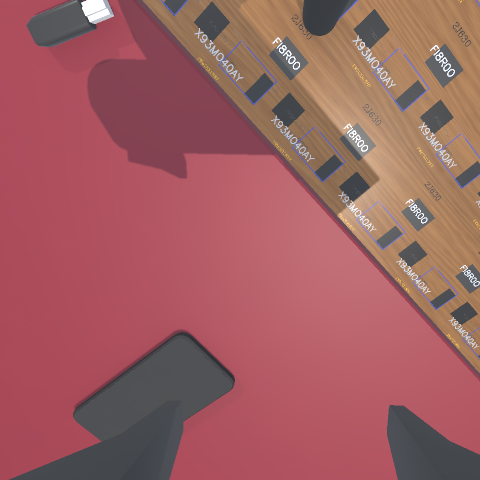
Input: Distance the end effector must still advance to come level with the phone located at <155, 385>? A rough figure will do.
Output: 19cm.
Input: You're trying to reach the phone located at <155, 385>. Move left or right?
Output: Left.
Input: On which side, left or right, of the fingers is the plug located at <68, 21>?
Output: Left.
